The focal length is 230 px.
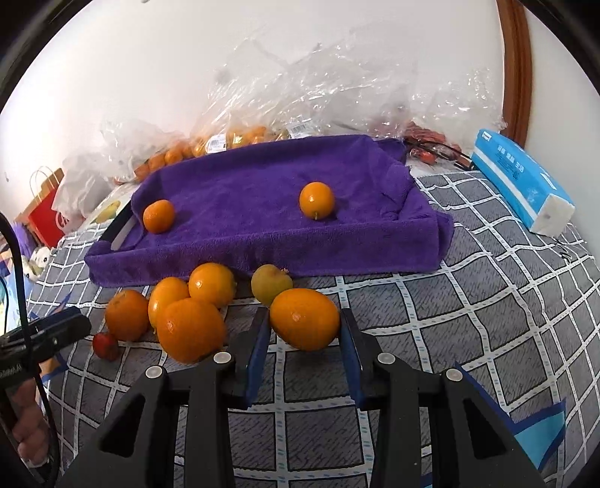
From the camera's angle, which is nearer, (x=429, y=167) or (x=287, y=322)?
(x=287, y=322)

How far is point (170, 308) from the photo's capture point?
0.372 ft

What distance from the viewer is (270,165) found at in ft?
0.982

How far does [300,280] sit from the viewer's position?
0.164m

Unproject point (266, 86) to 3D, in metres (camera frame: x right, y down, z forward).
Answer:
(-0.069, -0.305, 0.330)

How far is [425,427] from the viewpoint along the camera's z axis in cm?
8.5

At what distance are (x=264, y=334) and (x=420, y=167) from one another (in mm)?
294

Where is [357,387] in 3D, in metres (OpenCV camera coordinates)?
(0.018, 0.045, 0.069)

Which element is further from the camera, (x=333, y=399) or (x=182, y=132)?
(x=182, y=132)

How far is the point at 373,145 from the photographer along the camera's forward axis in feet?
0.825

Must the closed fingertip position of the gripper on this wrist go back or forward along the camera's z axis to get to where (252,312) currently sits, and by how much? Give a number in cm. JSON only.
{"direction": "forward", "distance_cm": 2.1}

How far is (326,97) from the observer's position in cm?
28.3

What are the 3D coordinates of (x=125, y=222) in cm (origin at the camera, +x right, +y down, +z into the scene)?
(-23.0, -4.2, 22.7)

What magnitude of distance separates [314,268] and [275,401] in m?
0.090

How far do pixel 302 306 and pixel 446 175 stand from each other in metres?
0.259

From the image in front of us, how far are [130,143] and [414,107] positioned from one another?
0.529m

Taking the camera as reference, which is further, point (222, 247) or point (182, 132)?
point (182, 132)

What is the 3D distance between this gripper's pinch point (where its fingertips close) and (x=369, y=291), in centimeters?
4.8

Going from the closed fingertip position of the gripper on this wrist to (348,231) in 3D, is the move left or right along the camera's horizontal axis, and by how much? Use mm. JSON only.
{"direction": "right", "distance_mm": 27}

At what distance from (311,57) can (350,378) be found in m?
0.468

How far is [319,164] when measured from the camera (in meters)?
0.285

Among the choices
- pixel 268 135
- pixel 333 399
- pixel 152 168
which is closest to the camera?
pixel 333 399

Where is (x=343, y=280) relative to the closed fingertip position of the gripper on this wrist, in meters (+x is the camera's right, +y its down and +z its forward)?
(0.026, -0.019, 0.031)

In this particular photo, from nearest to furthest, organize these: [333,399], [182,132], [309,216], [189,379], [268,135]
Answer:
[189,379], [333,399], [309,216], [268,135], [182,132]

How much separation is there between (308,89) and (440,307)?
1.154 feet

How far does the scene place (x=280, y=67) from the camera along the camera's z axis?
310mm

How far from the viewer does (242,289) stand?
0.540ft
